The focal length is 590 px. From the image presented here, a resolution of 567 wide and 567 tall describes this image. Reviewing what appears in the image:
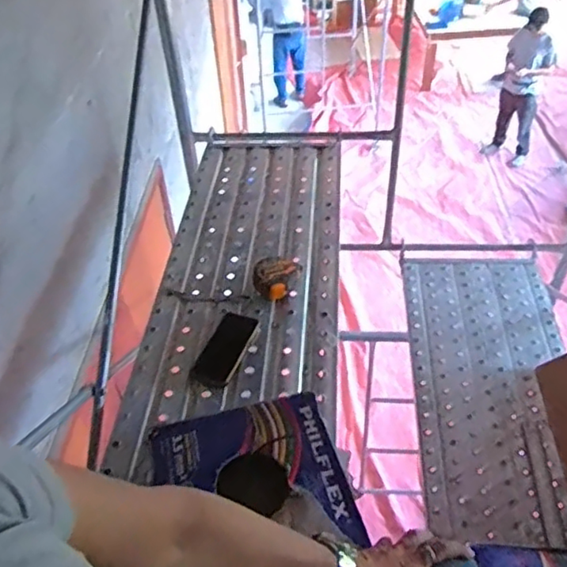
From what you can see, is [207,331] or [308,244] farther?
[308,244]

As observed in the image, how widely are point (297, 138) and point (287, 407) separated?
975 mm

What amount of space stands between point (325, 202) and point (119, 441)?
0.733 m

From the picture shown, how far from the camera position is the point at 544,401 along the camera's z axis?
1516 mm

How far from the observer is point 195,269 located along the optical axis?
1298 mm

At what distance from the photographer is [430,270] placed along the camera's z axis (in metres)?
1.863

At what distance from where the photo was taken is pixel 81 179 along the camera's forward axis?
158.2cm

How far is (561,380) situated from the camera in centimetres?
152.5

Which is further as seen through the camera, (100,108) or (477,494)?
(100,108)

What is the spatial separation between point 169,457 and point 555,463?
0.954m

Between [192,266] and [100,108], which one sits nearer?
[192,266]

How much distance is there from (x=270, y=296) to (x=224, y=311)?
0.097 metres

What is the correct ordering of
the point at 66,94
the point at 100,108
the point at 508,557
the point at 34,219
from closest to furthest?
the point at 508,557 < the point at 34,219 < the point at 66,94 < the point at 100,108

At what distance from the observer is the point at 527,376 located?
1544 millimetres

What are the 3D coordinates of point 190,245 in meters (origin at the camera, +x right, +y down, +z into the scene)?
(-0.213, -0.086, 1.359)

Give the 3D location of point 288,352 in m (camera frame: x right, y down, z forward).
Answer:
(0.010, 0.132, 1.131)

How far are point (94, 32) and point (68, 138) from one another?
12.40 inches

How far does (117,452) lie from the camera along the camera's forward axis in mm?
984

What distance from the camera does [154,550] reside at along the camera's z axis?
47.7 cm

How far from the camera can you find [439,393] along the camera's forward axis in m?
1.526

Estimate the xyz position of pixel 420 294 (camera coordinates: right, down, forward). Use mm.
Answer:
(415, 32, 1799)

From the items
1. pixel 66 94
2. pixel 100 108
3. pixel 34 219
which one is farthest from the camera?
pixel 100 108

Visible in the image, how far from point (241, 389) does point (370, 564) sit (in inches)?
17.31
